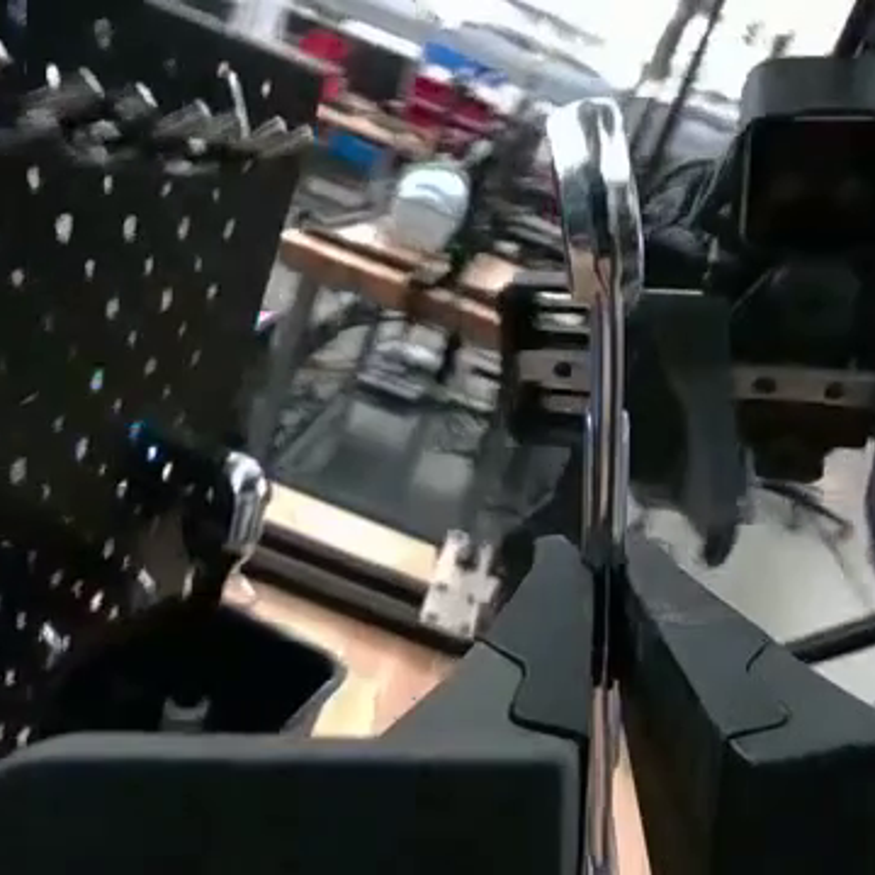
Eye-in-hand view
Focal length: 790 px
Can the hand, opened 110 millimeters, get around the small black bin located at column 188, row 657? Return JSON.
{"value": true}

